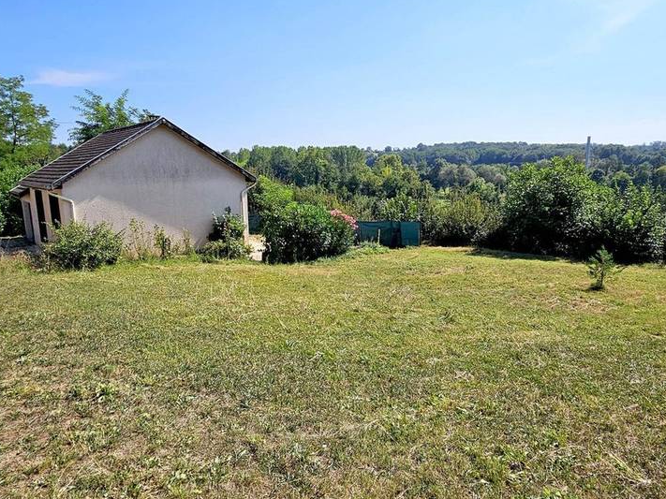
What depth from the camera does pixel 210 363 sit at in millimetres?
5477

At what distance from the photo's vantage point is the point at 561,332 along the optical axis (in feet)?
21.9

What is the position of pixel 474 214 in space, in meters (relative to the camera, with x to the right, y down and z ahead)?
(5.76, -1.41, 18.87)

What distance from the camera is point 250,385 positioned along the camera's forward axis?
4923 millimetres

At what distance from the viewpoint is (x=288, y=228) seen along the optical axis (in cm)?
1446

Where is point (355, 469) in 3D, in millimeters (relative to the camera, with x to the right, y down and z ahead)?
(171, 1663, 3514)

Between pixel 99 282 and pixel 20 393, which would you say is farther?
pixel 99 282

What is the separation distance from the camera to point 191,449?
3766 millimetres

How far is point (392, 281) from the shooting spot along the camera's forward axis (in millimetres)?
10656

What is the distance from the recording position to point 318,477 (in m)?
3.43

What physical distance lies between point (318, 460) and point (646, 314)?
6.69 meters

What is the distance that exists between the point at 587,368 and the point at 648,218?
11.2 m

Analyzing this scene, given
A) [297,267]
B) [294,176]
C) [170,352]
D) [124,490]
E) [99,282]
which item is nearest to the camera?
[124,490]

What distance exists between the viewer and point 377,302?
8.51 metres

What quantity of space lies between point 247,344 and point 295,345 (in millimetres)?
633

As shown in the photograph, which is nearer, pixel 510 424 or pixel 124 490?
pixel 124 490

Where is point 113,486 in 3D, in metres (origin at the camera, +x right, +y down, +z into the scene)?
(-1.55, 1.68, 3.32)

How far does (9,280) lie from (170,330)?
5554 millimetres

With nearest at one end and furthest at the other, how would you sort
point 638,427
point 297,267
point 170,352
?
point 638,427
point 170,352
point 297,267

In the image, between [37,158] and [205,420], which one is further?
[37,158]

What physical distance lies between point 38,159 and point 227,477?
1558 inches

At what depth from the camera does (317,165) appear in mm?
63696

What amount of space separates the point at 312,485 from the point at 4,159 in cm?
3556
